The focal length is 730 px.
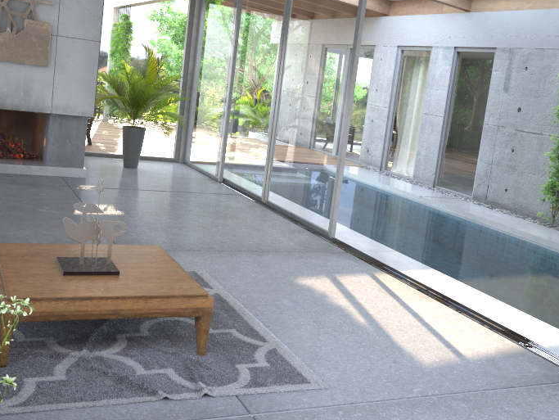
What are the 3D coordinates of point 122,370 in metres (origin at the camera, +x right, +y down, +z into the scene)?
(-0.78, 0.80, 3.70)

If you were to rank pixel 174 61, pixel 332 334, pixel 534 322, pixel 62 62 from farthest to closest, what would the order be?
1. pixel 174 61
2. pixel 62 62
3. pixel 534 322
4. pixel 332 334

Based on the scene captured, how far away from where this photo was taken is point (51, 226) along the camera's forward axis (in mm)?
6580

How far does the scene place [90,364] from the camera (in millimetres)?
3703

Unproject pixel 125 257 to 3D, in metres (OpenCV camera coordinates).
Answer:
(-0.93, 0.29, 4.50)

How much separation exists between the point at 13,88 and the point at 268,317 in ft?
18.1

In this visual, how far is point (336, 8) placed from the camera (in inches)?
297

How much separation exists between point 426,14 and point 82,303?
435 inches

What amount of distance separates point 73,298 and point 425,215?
7.08 metres

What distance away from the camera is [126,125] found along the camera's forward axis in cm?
1076

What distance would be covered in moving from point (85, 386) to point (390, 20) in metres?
12.0

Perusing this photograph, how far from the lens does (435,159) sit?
12704 millimetres

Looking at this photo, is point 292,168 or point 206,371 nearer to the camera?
point 206,371

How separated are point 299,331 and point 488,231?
5509 millimetres

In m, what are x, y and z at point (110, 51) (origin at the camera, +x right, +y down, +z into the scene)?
(-2.58, -2.42, 11.25)

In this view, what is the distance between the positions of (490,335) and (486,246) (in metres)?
3.63

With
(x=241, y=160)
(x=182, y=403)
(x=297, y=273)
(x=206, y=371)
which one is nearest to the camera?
(x=182, y=403)

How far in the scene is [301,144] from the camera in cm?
820

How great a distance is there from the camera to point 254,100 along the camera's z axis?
955 cm

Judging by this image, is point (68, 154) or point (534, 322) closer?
point (534, 322)

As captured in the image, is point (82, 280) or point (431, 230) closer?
point (82, 280)

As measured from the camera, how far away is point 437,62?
12735mm

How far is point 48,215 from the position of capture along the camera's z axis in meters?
6.99
